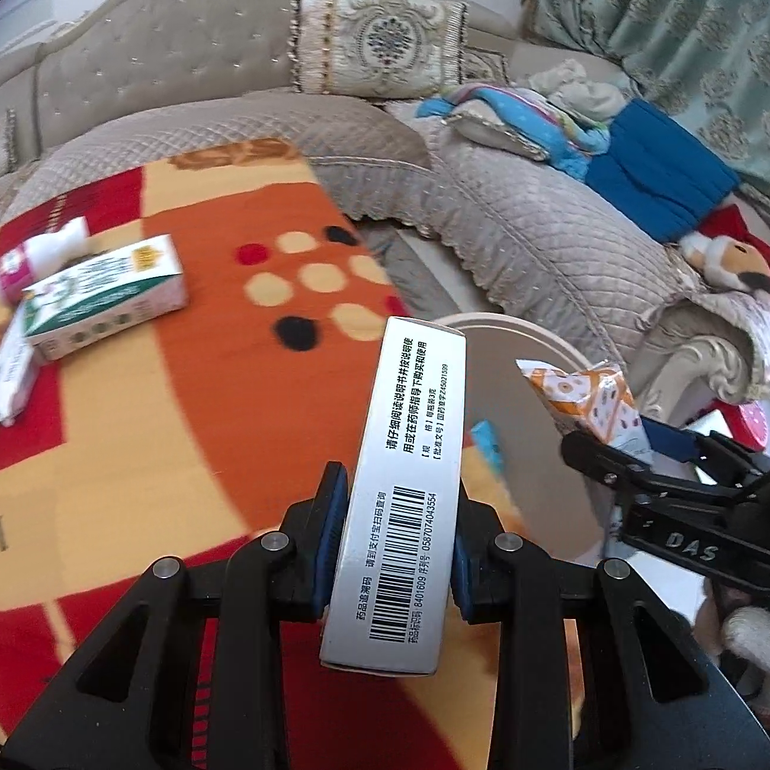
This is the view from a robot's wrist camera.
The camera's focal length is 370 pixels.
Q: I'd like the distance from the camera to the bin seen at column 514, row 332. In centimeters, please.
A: Approximately 41.9 cm.
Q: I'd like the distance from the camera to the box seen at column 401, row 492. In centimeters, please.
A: Approximately 9.2 cm.
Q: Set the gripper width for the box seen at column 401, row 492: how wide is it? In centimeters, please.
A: 2.8 cm
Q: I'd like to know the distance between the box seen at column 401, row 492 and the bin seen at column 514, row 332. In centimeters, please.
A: I get 37.1 cm.
